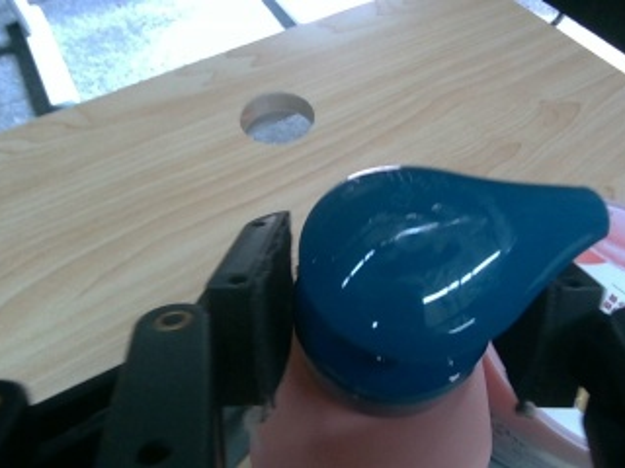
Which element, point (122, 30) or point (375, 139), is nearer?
point (375, 139)

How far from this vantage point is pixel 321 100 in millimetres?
297

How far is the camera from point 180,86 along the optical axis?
30.9 centimetres

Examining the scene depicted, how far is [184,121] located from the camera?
29.0cm

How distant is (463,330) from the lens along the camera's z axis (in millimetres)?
68

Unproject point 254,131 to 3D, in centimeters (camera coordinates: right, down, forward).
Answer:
(-3.8, -6.9, 28.7)

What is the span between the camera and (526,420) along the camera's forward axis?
0.412 feet

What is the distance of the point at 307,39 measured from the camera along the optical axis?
33.6 cm

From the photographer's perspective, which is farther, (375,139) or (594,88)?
(594,88)

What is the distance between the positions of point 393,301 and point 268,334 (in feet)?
0.080

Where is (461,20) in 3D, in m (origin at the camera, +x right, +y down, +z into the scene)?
(0.127, -0.181, 0.347)

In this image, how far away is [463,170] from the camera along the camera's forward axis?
0.259 meters

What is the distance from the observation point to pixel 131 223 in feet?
0.811

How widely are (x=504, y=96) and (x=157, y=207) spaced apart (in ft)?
0.814

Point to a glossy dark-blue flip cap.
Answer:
(420, 264)

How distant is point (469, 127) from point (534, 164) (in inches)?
1.92

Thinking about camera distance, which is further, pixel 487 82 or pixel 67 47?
pixel 67 47

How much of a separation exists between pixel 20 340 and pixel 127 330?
50 mm
